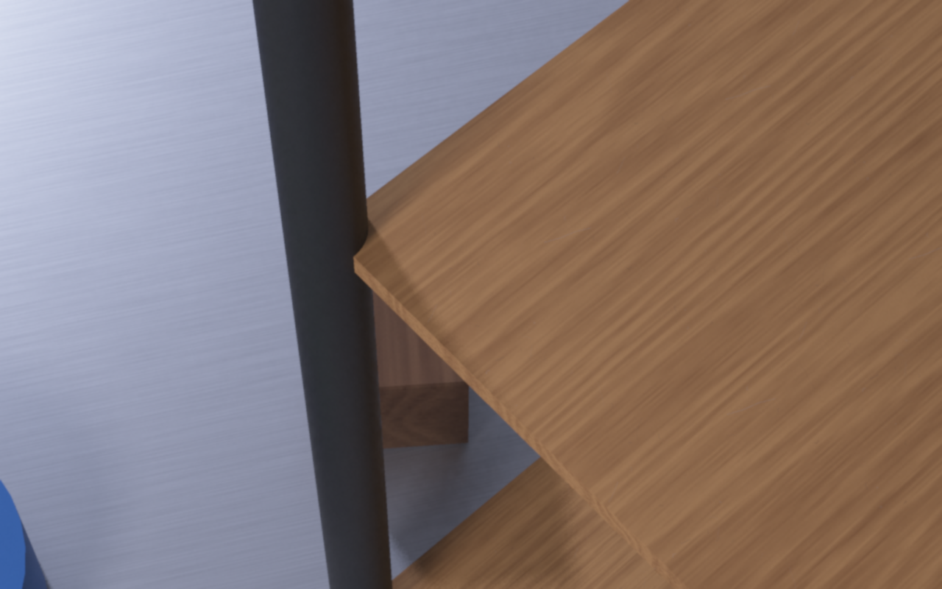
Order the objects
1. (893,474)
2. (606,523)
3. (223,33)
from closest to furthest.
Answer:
(893,474) < (606,523) < (223,33)

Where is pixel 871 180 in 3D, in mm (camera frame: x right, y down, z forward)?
(94, -27, 536)

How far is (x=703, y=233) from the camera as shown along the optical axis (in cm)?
52.9

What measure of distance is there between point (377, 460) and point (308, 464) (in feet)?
0.47

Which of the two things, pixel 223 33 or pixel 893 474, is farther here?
pixel 223 33

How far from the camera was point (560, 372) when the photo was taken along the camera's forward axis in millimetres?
511

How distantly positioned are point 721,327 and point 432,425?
0.829 feet

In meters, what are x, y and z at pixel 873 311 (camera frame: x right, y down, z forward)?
(0.092, 0.004, 0.519)

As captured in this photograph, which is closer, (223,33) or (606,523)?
(606,523)

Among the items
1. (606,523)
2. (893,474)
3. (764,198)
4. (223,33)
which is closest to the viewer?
(893,474)

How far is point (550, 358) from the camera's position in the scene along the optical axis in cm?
51.3

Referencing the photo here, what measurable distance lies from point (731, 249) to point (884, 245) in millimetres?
36

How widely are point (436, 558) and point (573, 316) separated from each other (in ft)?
0.80

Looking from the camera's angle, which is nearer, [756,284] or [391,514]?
[756,284]

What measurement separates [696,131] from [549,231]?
45 millimetres

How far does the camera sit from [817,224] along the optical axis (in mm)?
530

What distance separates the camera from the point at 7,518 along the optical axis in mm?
706

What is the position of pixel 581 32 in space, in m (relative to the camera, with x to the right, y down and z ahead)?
(0.041, -0.098, 0.855)

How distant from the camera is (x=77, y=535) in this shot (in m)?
0.76

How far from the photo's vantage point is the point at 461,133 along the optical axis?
21.33 inches

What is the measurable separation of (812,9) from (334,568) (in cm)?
23.6

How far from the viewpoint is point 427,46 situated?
85.1 cm

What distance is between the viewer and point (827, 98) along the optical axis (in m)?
0.55
